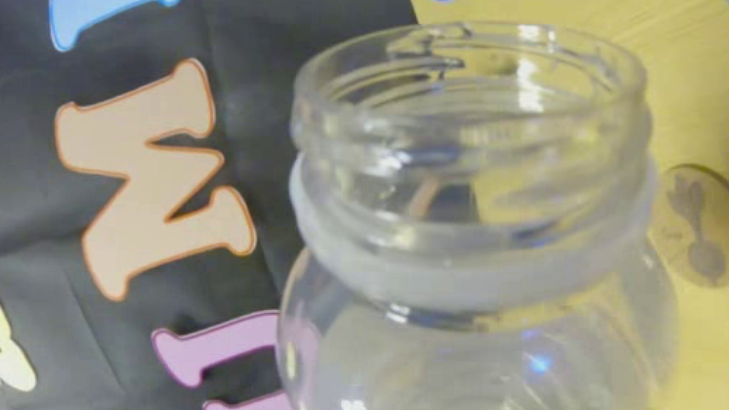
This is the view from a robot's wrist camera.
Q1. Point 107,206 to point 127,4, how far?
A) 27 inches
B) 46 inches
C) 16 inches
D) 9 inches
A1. C

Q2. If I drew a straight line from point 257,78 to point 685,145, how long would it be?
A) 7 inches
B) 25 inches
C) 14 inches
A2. B

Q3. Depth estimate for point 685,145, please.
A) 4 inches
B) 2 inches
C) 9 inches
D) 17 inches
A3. C

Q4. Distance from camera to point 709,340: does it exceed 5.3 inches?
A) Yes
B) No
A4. A

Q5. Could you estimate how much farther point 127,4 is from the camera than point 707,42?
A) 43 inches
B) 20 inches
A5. B

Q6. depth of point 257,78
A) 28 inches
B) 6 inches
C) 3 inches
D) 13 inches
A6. A

